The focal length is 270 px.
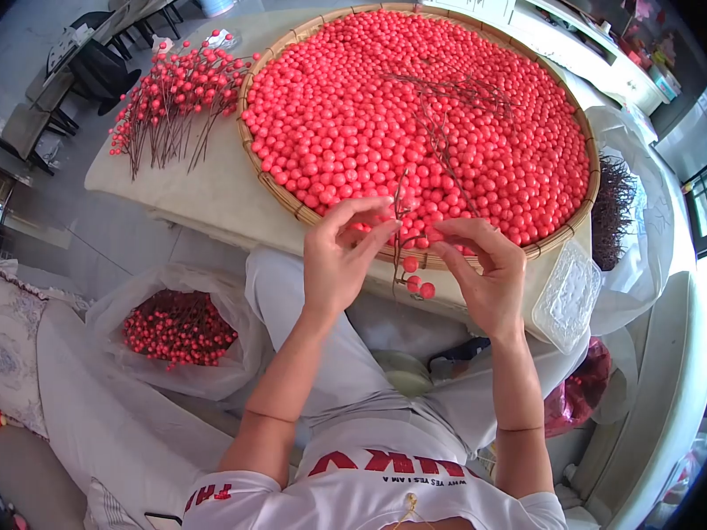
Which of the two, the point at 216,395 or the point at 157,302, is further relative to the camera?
the point at 157,302

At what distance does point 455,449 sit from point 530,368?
231 millimetres

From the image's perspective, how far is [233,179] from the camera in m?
0.43

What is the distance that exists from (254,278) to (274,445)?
29.1 cm

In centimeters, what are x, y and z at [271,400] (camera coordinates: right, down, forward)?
(-9.8, 16.6, 29.1)

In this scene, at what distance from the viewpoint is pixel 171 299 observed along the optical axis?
718 mm

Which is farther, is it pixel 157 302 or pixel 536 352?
pixel 157 302

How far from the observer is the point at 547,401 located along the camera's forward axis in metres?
0.52

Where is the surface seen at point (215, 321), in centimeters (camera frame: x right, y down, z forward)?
(-43.2, 17.7, 76.1)

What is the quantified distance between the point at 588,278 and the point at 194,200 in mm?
712

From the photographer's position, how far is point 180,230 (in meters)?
0.97

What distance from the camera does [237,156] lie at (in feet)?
1.43

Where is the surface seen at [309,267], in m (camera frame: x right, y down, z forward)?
(-0.039, 0.002, 0.242)

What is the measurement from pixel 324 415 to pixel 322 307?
322 millimetres

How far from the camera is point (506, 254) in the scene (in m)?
0.20

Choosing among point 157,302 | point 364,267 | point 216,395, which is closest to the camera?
point 364,267

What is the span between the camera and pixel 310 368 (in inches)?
11.10

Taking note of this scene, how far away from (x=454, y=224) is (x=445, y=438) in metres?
0.37

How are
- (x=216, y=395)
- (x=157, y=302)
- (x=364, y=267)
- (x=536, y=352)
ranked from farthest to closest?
(x=157, y=302), (x=216, y=395), (x=536, y=352), (x=364, y=267)

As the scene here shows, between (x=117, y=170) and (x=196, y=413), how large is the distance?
71.1cm

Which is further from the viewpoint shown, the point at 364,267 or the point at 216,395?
the point at 216,395

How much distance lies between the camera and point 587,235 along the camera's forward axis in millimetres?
358

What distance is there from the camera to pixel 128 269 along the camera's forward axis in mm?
999
